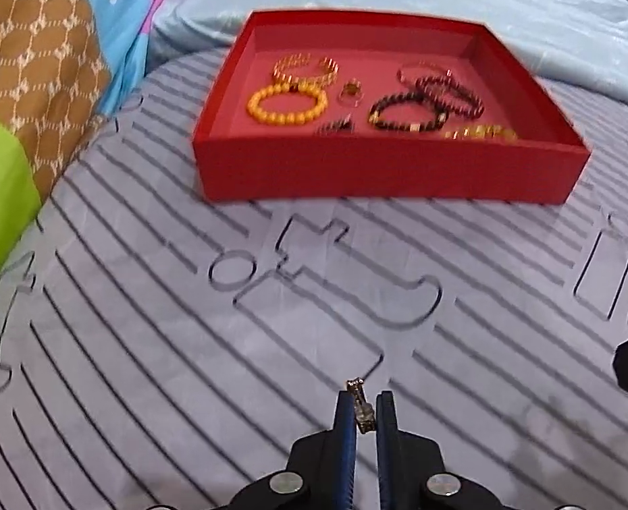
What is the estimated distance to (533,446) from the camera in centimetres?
15.5

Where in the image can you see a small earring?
(360,405)

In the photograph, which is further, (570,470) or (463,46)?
(463,46)

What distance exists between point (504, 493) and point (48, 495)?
21.0cm

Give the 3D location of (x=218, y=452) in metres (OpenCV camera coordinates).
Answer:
(-0.043, 0.083, 0.160)

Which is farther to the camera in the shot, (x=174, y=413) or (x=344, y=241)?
(x=344, y=241)

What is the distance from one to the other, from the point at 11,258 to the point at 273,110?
22.7cm

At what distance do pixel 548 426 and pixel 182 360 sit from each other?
17.7cm

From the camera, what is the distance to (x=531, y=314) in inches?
7.78

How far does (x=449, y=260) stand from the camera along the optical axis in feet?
0.726

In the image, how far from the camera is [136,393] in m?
0.176

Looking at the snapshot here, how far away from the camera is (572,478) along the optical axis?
142 millimetres

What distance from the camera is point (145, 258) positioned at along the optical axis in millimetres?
227

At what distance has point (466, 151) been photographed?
219 mm

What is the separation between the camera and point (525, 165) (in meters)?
0.224

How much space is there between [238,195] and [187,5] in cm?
33.8

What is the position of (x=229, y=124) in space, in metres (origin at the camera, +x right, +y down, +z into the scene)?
(-0.066, -0.100, 0.304)
